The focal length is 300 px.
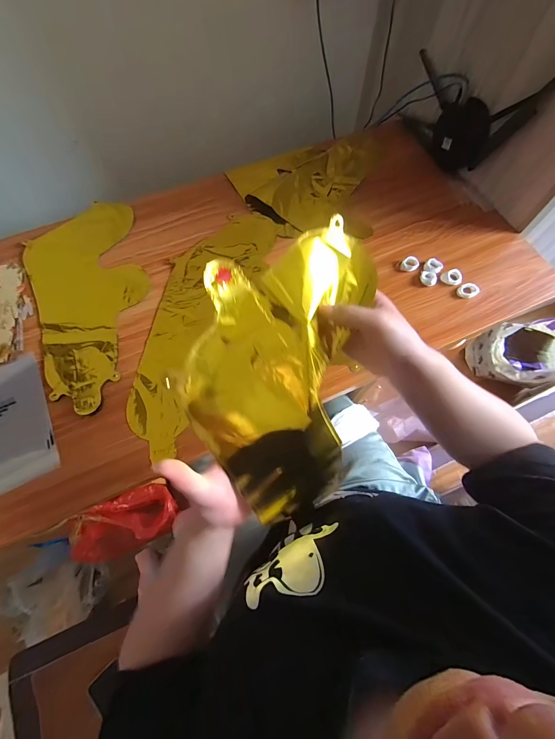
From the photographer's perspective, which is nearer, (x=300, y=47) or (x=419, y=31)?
(x=419, y=31)

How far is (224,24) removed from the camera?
2.089 feet

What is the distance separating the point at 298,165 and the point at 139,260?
0.403m

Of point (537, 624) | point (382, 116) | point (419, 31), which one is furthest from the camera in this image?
point (382, 116)

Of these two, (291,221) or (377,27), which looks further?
(377,27)

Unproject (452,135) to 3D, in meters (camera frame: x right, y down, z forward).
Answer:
(0.352, -0.472, 0.599)

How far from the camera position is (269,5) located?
60.7 cm

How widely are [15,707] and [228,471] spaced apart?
73.6 cm

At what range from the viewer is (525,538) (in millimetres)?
223

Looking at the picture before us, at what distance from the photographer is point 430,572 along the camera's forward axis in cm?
22.7

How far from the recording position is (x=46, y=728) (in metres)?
0.560

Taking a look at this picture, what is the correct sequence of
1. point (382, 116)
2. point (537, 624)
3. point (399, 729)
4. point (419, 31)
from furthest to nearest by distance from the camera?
1. point (382, 116)
2. point (419, 31)
3. point (537, 624)
4. point (399, 729)

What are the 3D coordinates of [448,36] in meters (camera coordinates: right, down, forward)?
(0.317, -0.617, 0.551)

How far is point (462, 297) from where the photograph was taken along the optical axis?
52.2 centimetres

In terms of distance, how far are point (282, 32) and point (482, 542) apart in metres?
0.959

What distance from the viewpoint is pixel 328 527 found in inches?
13.55

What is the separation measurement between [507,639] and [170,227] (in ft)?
2.286

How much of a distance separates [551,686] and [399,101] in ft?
3.163

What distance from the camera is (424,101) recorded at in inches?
25.08

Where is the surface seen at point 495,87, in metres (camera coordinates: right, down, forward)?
(0.381, -0.493, 0.519)

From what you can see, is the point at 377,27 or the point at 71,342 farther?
the point at 377,27

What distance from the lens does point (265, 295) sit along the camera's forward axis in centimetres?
29.6

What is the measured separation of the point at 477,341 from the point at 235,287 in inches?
50.50
